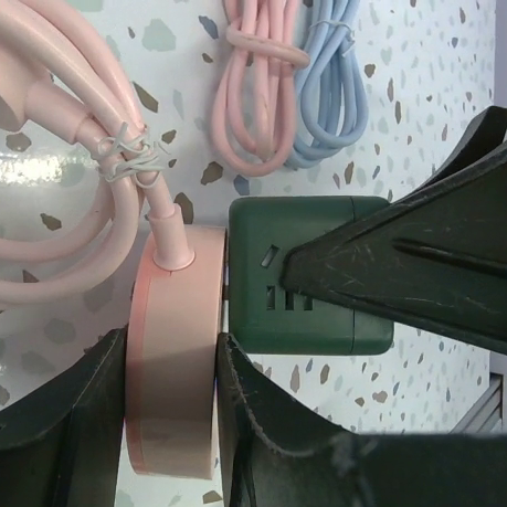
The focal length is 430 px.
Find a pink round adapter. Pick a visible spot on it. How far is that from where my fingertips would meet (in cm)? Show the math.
Where the fingertips would meet: at (169, 339), depth ≈ 14.8 cm
Pink round adapter: at (176, 312), depth ≈ 13.3 cm
Forward = object depth - fingertip depth = 13.3 - 14.8 = -1.5 cm
Right of the fingertips ≈ 0.3 cm
Down from the fingertips ≈ -1.1 cm
Straight-line distance = sqrt(forward^2 + right^2 + down^2) = sqrt((-1.5)^2 + 0.3^2 + (-1.1)^2) = 1.9 cm
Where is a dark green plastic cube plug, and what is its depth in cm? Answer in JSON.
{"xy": [271, 320], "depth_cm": 14.9}
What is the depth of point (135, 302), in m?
0.14
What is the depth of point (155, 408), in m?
0.13
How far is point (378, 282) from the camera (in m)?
0.14
